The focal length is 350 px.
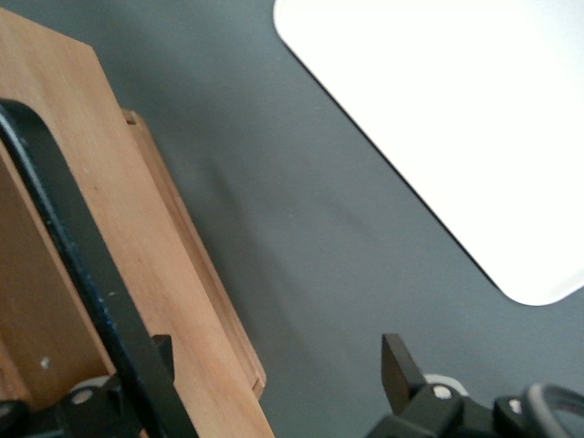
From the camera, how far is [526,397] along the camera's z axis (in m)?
0.090

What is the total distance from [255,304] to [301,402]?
5.17 inches

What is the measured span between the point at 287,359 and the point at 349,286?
11.7cm

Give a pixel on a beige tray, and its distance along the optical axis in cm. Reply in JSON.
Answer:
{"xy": [456, 119], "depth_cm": 31.5}

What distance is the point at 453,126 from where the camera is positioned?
0.317 metres

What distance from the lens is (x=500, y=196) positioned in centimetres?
31.9

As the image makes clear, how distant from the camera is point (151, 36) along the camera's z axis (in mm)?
369

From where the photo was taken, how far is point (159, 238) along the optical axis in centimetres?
19.0

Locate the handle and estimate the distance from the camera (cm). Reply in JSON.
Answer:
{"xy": [73, 237], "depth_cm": 9.1}

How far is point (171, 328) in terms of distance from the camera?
6.72 inches

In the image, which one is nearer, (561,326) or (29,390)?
(29,390)

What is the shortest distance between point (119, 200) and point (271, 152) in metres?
0.208

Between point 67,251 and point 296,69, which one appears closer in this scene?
point 67,251

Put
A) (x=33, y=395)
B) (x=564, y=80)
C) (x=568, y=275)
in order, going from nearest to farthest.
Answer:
(x=33, y=395) → (x=564, y=80) → (x=568, y=275)

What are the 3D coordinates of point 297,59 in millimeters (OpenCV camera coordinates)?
(2, -155, 340)

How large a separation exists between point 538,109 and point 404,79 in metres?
0.116

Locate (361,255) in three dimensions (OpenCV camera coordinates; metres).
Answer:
(0.067, 0.038, 0.362)

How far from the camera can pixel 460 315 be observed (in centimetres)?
35.0

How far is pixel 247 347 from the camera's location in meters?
0.403
